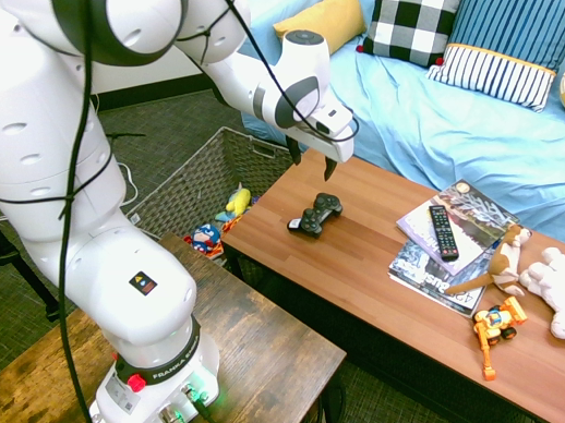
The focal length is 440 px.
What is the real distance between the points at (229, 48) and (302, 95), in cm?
20.9
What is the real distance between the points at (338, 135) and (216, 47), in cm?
37.0
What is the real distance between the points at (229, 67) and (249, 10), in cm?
20.7
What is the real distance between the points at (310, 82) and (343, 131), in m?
0.15
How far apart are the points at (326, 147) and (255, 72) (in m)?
0.23
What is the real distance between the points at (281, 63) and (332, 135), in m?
0.17
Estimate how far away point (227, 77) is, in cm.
76.8
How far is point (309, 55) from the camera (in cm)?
76.4
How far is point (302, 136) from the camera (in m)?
0.95
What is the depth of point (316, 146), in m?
0.94
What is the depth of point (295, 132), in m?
0.96
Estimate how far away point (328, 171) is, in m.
0.99
